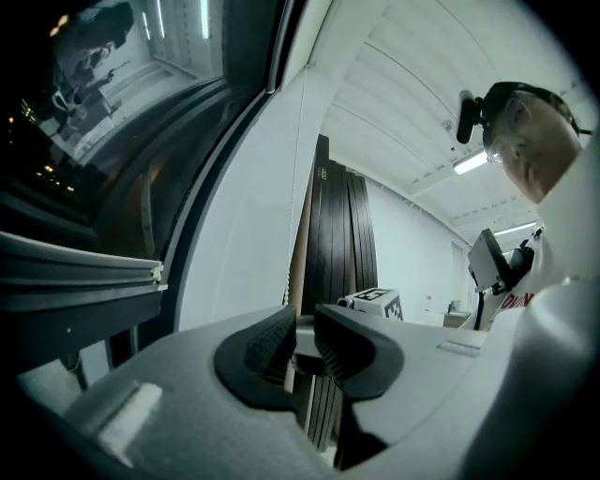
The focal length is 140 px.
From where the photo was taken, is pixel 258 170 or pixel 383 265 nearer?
pixel 258 170

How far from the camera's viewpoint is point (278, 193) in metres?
0.391

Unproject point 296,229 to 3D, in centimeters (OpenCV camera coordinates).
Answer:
(-1.1, -2.5, 38.4)

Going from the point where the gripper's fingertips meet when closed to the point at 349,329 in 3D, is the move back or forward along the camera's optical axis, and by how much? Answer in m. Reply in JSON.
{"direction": "back", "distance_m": 0.043}

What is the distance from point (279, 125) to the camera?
44.4 centimetres

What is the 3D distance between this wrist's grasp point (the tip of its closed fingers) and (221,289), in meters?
0.287

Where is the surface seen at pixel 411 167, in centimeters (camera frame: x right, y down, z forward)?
(159.2, -102.9, 160.7)

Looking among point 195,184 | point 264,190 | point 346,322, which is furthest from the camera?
point 264,190

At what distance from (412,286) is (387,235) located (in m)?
0.896

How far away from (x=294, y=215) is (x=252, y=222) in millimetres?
116

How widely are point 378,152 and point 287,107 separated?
1.655 metres

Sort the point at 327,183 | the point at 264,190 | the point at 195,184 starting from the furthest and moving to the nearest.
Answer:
the point at 327,183 → the point at 264,190 → the point at 195,184

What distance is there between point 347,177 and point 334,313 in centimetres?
74.3

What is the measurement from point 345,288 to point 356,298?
0.374 m

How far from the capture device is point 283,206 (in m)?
0.387

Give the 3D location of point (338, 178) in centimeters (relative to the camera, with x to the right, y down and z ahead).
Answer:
(19.3, -30.3, 67.0)

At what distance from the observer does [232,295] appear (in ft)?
1.015

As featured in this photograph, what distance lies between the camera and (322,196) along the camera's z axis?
0.489 metres

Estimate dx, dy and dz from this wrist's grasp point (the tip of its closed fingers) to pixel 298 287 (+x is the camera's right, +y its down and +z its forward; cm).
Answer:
(-1.4, 9.2, 29.6)

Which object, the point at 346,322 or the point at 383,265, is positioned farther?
the point at 383,265

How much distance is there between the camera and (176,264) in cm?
25.9

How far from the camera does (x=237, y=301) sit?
0.310 m

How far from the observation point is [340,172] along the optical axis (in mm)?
684

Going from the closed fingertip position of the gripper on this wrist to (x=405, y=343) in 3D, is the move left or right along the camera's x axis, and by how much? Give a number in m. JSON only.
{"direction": "right", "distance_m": 0.038}

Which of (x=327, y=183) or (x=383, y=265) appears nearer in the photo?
(x=327, y=183)

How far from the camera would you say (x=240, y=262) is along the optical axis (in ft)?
1.083

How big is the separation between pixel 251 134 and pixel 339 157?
1631mm
